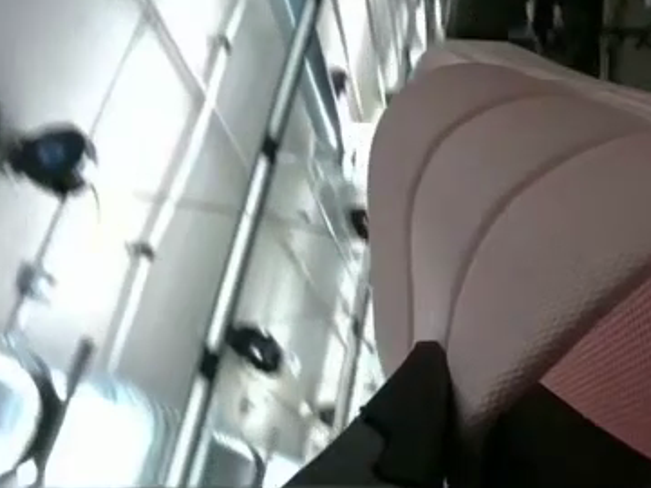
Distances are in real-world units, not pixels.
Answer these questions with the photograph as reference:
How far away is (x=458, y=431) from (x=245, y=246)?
3.033 metres

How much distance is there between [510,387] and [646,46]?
4.780 meters

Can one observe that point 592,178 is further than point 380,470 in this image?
Yes

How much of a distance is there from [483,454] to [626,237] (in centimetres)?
3.6

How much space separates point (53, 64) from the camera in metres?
2.656

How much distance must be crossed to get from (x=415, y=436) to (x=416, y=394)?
0.040ft

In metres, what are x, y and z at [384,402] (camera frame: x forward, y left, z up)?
(0.078, -0.008, -0.021)

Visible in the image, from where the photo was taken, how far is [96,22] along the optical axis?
2.869 metres

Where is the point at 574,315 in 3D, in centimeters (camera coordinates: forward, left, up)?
(7.4, -3.3, -1.0)

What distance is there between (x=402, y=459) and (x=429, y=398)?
0.059 ft

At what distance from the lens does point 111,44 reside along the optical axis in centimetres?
297.5

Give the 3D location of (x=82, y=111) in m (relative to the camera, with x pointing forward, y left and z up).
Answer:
(2.840, 1.095, 0.603)

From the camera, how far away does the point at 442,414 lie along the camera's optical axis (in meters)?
0.075

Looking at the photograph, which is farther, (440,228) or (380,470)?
(440,228)

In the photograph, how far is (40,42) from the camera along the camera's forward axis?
2.585 meters

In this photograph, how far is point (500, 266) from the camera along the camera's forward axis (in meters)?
0.091

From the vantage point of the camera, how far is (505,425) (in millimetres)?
71

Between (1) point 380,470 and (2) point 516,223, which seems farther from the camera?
(2) point 516,223

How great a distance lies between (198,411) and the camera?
113.42 inches

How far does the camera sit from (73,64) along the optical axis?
2.765 metres
